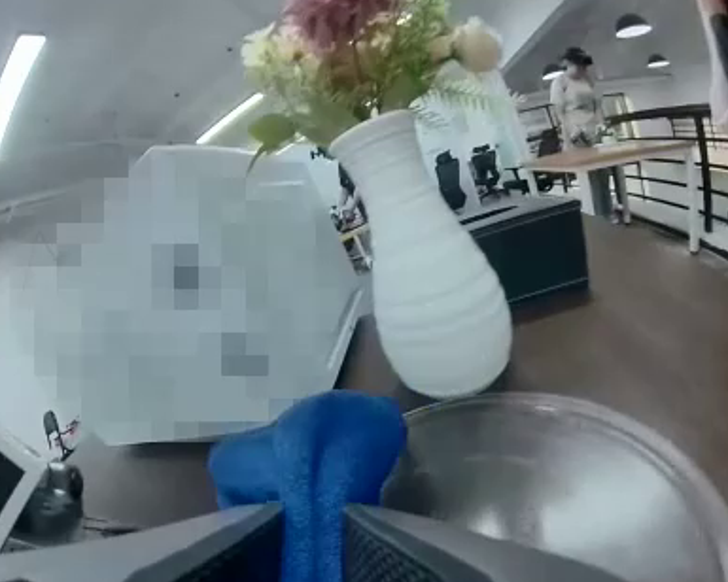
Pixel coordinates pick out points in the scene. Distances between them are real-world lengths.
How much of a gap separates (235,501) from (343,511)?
0.053 meters

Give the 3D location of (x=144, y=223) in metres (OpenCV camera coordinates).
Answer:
(-0.153, -0.057, 0.173)

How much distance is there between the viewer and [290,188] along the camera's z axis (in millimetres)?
327

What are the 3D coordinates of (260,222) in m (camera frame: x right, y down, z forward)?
(-0.087, -0.062, 0.239)

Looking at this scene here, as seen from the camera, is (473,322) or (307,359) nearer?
(473,322)

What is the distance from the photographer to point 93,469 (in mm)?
298

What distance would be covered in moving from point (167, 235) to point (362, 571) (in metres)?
0.223

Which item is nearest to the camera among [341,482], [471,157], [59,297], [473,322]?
[341,482]

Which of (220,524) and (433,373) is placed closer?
(220,524)

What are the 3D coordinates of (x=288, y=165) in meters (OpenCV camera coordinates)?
(-0.088, -0.159, 0.346)

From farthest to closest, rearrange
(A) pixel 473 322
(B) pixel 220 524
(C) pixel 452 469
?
(A) pixel 473 322 > (C) pixel 452 469 > (B) pixel 220 524

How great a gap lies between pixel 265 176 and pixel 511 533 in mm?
339

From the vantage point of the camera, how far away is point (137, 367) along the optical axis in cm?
23.1

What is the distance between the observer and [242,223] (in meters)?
0.213

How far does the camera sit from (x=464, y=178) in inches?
165.89

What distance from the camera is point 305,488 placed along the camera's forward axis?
87 millimetres

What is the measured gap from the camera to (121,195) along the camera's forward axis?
166mm

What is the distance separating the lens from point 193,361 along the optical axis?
214 mm

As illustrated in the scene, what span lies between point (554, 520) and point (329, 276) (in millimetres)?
314

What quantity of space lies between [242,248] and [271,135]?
8.2cm

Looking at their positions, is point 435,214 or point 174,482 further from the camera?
point 174,482

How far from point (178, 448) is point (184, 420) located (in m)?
0.074

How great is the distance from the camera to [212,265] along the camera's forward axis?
180 mm
